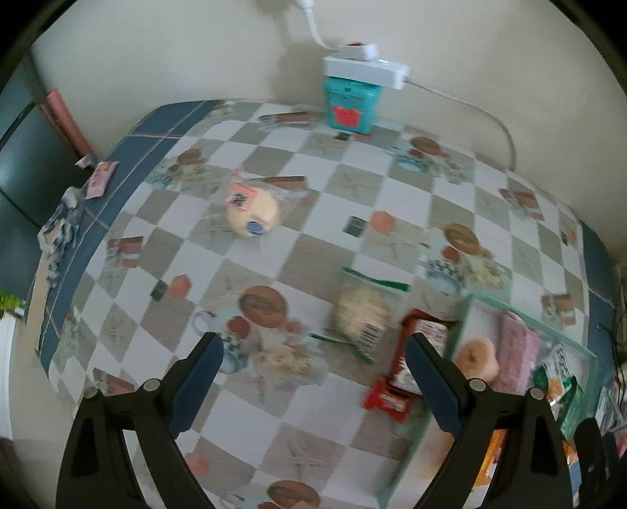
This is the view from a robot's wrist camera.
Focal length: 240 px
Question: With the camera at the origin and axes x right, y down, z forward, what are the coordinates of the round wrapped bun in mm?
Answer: [-60, -56, 234]

